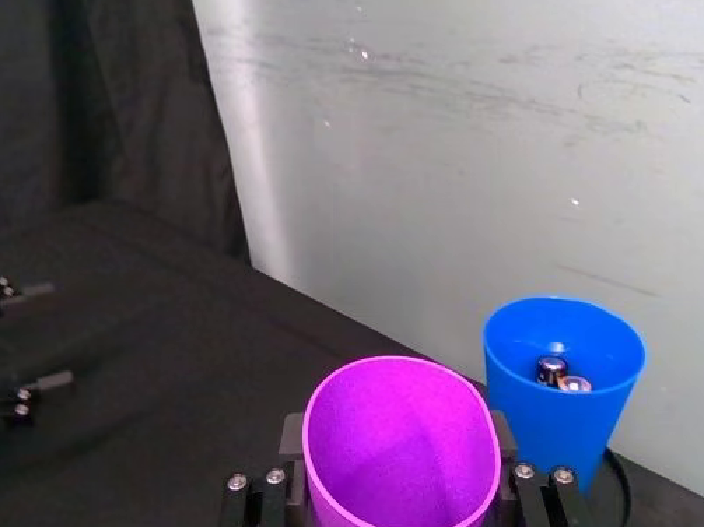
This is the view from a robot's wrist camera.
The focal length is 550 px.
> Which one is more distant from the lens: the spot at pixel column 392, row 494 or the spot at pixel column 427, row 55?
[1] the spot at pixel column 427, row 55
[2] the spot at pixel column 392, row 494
1
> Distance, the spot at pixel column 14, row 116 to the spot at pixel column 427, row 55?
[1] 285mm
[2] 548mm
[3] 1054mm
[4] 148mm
2
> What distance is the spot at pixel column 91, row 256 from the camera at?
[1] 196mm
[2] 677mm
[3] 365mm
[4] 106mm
2
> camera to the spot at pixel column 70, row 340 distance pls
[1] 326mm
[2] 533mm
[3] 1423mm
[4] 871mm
2
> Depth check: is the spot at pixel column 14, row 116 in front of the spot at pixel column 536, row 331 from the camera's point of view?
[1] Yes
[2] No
2
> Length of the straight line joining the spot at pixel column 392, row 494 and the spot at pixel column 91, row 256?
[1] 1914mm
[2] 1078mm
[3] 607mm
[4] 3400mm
3
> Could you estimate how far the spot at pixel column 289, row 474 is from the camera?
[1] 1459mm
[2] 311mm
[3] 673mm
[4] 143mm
4
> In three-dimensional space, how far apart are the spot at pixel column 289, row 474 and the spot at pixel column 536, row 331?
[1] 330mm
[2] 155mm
2
